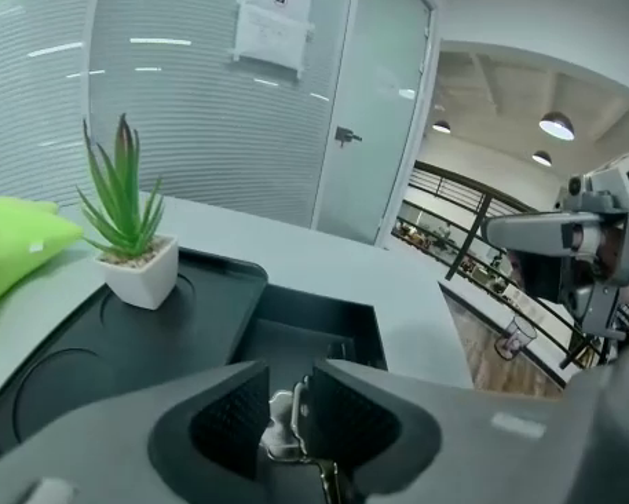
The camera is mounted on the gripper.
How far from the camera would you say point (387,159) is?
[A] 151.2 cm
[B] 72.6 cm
[A]
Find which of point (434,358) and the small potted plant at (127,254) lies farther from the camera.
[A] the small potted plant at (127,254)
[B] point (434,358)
[B]
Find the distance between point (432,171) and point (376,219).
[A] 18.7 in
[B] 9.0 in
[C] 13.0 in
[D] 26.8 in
[D]
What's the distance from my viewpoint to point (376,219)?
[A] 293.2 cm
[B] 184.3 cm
[B]
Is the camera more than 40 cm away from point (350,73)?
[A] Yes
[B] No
[A]
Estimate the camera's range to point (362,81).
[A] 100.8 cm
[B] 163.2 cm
[A]
